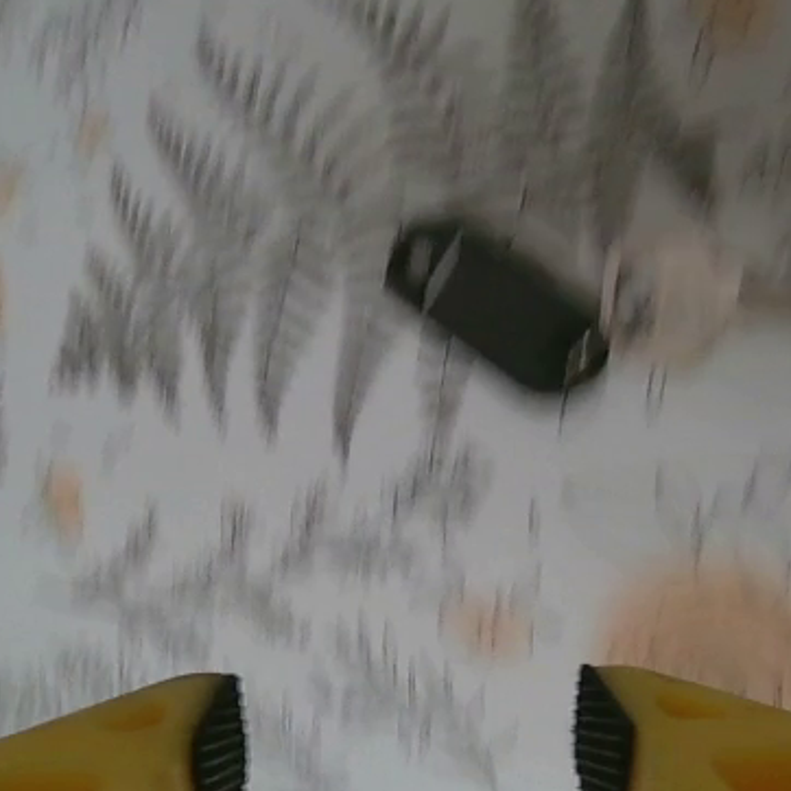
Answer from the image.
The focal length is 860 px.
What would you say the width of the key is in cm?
2 centimetres
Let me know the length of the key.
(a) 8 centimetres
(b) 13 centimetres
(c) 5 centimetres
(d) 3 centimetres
c
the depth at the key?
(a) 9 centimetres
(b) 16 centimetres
b
